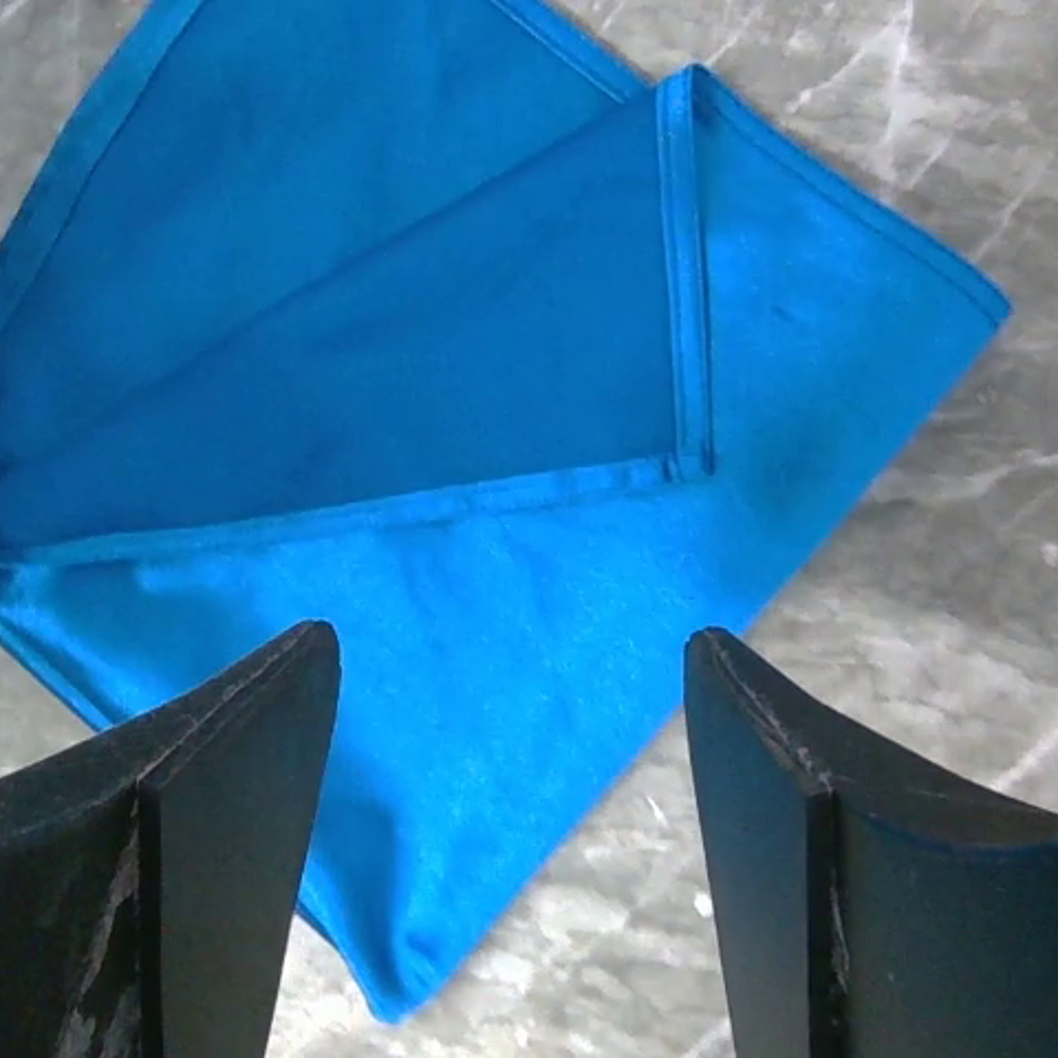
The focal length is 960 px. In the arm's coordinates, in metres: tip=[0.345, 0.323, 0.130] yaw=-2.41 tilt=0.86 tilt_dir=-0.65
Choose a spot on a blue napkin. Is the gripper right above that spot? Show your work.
Blue napkin: at (444, 353)
Where the gripper would land: (621, 578)
Offset right in the picture ≈ -0.049 m
Offset up in the picture ≈ 0.062 m
Picture right, in the arm's axes = (cos(yaw), sin(yaw)) = (cos(-2.41), sin(-2.41)) = (-0.744, -0.668)
Picture up, in the arm's axes = (-sin(yaw), cos(yaw)) = (0.668, -0.744)
Move = offset right × picture right + offset up × picture up = -0.049 × (-0.744, -0.668) + 0.062 × (0.668, -0.744) = (0.078, -0.013) m
Target = tip + move = (0.345, 0.323) + (0.078, -0.013) = (0.423, 0.310) m
Length of the move = √(0.078² + (-0.013)²) = 0.079 m
Lined up (within 0.02 m)? 0.079 ≥ 0.02, so no
